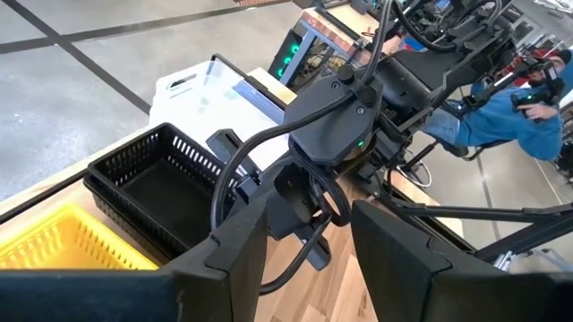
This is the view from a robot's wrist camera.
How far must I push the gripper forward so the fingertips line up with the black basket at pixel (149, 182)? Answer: ~30.5cm.
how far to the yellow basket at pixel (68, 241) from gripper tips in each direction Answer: 24.8cm to the left; 13.0cm down; 16.5cm forward.
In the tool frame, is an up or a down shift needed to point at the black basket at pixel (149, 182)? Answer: Down.
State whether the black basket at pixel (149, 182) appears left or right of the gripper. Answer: Left.
